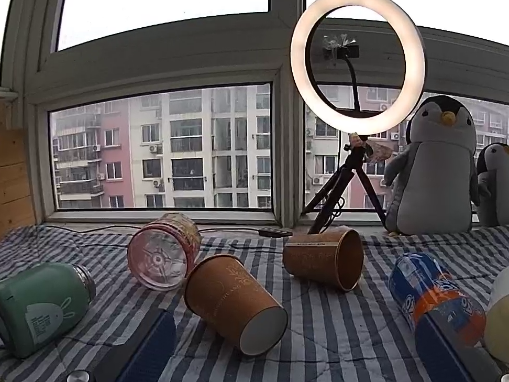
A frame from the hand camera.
Would light from a torch held at the brown patterned paper cup at (220, 290) have to travel left or right across the picture to reach the green cup at (37, 304)?
left

Would the green cup at (37, 304) have to shift right in the image to move horizontally toward the brown patterned paper cup at (220, 290)?
yes

